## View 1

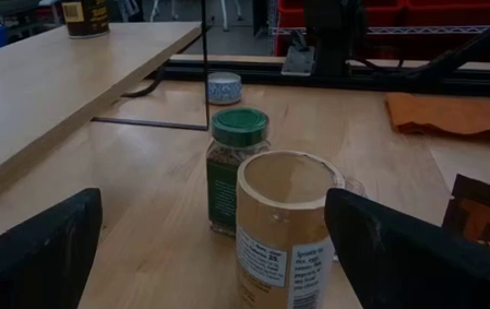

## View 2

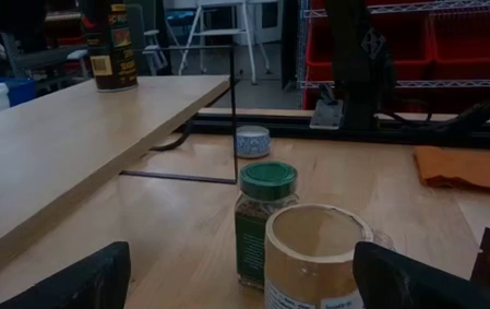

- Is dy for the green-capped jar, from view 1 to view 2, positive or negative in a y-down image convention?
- positive
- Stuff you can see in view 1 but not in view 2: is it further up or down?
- down
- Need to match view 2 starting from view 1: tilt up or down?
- up
